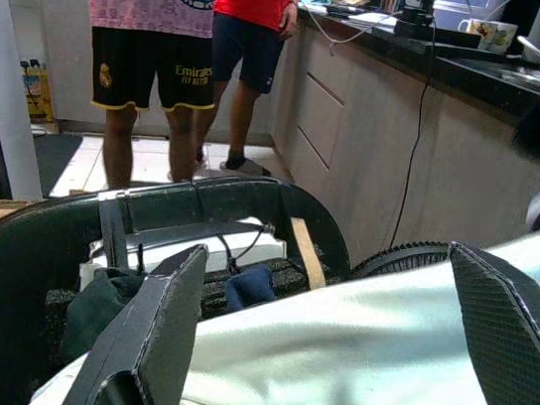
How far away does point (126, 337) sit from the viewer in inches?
2.82

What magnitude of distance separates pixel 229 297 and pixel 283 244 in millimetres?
150

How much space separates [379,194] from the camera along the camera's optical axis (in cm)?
105.5

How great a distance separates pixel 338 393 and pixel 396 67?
0.97m

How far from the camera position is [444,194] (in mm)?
814

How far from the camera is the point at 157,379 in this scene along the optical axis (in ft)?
0.24

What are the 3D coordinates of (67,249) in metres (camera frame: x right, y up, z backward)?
(-0.162, -0.038, -0.326)

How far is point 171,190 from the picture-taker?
368 mm

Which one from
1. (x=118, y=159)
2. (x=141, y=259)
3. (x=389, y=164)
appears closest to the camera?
(x=141, y=259)

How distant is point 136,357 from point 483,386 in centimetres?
7.3

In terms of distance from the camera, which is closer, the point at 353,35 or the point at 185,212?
the point at 185,212

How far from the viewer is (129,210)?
346 mm

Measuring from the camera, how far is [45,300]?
0.32 m

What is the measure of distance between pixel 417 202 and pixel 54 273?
774 mm

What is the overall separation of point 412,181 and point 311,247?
0.62 metres

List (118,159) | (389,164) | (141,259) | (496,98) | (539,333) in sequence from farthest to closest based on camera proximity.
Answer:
(118,159) > (389,164) > (496,98) > (141,259) > (539,333)

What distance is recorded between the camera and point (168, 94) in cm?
117.9

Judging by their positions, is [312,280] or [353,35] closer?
[312,280]

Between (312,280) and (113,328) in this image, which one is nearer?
(113,328)

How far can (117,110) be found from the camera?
1.14 m

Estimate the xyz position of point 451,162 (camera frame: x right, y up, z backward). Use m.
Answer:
(0.367, 0.081, -0.797)

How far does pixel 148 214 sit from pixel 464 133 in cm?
65.0

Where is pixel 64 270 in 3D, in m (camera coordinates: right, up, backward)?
(-0.164, -0.054, -0.324)
